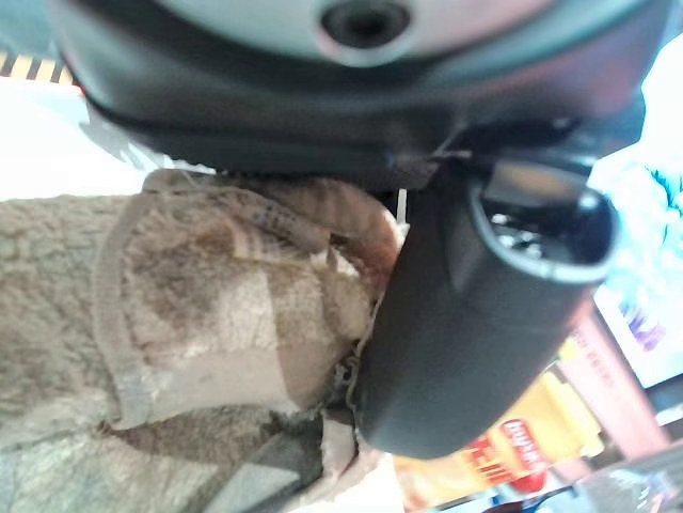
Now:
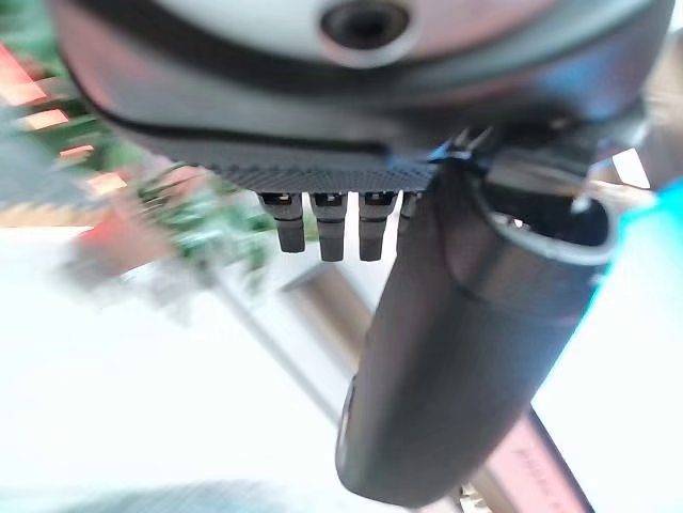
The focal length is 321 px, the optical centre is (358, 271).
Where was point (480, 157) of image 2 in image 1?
on the gripper
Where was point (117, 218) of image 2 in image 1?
hidden
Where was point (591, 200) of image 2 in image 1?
on the gripper
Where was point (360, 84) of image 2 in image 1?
on the gripper
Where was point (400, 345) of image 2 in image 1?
on the gripper
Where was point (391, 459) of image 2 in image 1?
on the gripper
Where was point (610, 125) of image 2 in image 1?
on the gripper
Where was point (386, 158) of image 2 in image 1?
on the gripper
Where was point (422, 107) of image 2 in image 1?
on the gripper
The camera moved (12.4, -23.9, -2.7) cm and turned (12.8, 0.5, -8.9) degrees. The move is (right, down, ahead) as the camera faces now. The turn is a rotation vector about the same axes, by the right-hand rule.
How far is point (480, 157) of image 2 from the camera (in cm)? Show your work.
Same point in image 1: it moves with the camera, so can't triangulate
Depth by eye ≈ 5.3 cm
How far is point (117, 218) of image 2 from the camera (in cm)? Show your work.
Same point in image 1: hidden, so can't triangulate
Depth by eye ≈ 93.2 cm
